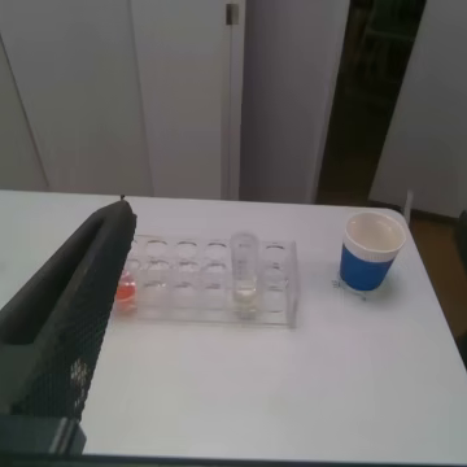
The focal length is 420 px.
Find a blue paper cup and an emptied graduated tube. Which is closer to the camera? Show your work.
Blue paper cup: pixel (375, 232), depth ≈ 53.2 cm
Emptied graduated tube: pixel (243, 240), depth ≈ 45.4 cm
Comparison: 45.4 < 53.2
Answer: emptied graduated tube
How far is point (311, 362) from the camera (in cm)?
48.2
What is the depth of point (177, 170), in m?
1.367
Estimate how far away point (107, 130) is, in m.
1.396
